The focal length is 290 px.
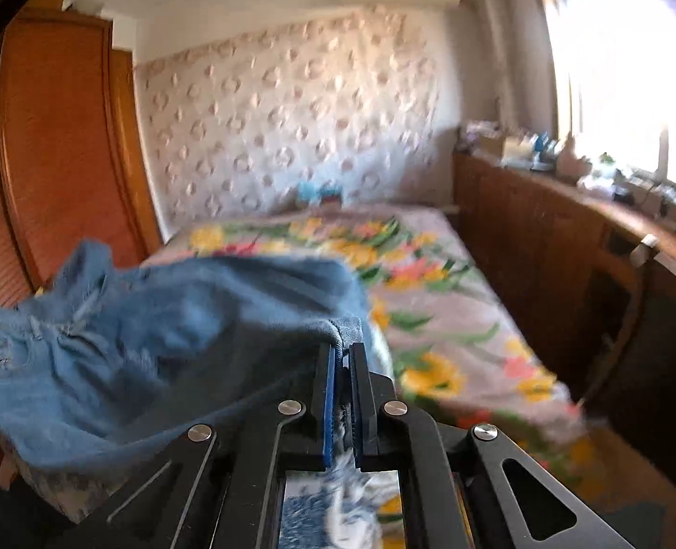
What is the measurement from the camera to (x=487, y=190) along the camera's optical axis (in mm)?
1710

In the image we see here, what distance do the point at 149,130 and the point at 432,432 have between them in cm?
287.1

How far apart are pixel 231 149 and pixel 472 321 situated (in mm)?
2165

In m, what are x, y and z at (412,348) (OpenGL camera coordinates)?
(0.166, -0.164, -0.650)

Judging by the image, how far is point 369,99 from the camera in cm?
199.9

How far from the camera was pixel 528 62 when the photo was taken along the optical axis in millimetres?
1359

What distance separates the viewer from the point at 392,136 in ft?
6.88

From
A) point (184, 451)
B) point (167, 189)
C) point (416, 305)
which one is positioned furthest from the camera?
point (167, 189)

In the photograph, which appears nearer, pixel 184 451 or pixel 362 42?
pixel 184 451

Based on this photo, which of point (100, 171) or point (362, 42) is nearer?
point (100, 171)

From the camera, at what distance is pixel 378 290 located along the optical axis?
87.4cm

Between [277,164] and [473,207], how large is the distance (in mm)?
1487

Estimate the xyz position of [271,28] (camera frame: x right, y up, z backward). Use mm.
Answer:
(-501, 1914, -1724)

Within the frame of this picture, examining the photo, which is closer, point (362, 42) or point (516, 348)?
point (516, 348)

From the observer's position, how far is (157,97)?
6.221ft

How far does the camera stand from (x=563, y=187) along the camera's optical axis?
1090mm

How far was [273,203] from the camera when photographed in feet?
7.64

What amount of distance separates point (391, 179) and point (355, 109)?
609mm

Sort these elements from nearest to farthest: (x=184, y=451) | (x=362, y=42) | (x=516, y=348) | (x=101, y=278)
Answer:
(x=184, y=451)
(x=101, y=278)
(x=516, y=348)
(x=362, y=42)

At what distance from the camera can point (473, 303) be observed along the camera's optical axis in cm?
76.9

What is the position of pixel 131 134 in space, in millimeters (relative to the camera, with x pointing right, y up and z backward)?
(-1722, 1198, -1914)

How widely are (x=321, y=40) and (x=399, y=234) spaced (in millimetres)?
1768

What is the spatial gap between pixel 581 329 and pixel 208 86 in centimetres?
284.7
